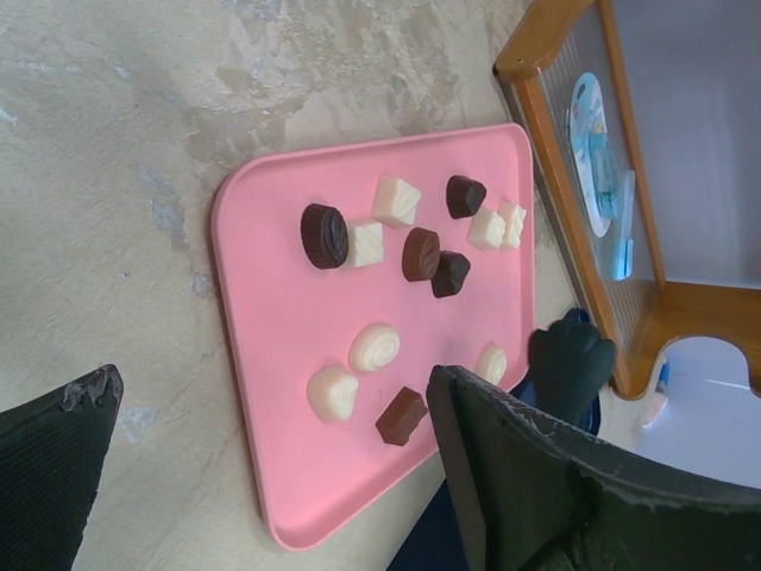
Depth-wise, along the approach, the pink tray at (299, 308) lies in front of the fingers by 10.0 cm.
